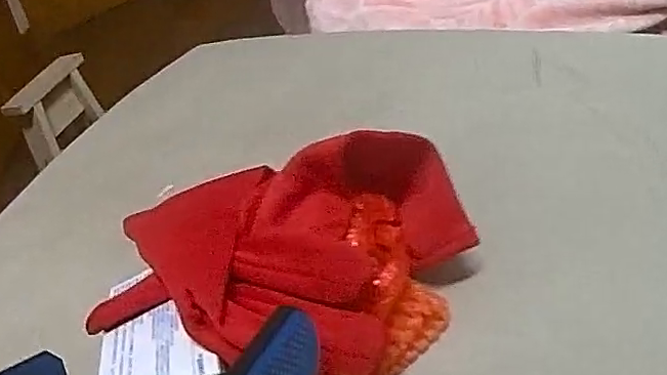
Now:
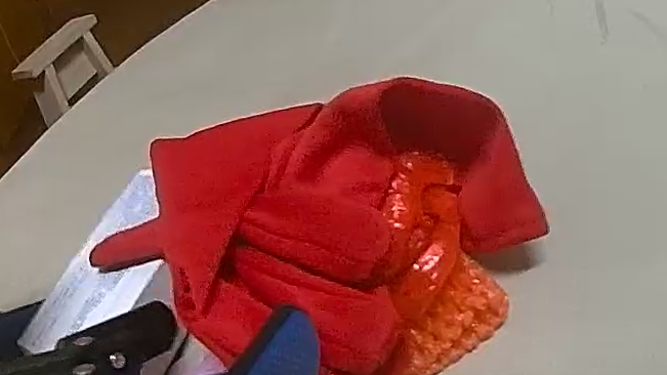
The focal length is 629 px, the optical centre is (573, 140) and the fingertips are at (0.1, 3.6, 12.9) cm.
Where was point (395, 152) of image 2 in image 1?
[352, 195]
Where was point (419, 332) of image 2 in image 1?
[384, 338]
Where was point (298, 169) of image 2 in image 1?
[273, 213]
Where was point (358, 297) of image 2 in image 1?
[344, 315]
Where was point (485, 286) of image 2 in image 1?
[428, 296]
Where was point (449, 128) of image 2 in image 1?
[395, 171]
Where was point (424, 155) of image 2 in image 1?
[372, 197]
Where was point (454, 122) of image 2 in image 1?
[400, 165]
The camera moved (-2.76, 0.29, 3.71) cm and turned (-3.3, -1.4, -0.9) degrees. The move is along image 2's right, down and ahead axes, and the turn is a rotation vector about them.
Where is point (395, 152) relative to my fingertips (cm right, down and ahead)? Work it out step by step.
Match in image 1: (352, 195)
Lens distortion: too large to triangulate
Depth by eye ≈ 18.6 cm
Right of the camera = (x - centre x) × depth / focal length = (395 - 573) × 18.6 / 629 = -5.3 cm
Down from the camera = (y - centre y) × depth / focal length = (152 - 140) × 18.6 / 629 = 0.4 cm
From the fingertips = (right, down, depth) - fingertips = (-5.3, 0.4, 18.6) - (0.1, 3.6, 12.9) = (-5.4, -3.2, 5.7) cm
Is that point where the fingertips would close? no
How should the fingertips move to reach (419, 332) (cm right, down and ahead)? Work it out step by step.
Match in image 1: (384, 338)
Lens distortion: too large to triangulate
Depth by eye ≈ 17.8 cm
Right of the camera ≈ -4.6 cm
Down from the camera ≈ 5.7 cm
From the fingertips = (right, down, depth) - fingertips = (-4.6, 5.7, 17.8) - (0.1, 3.6, 12.9) = (-4.7, 2.1, 4.9) cm
Is that point where the fingertips would close? no
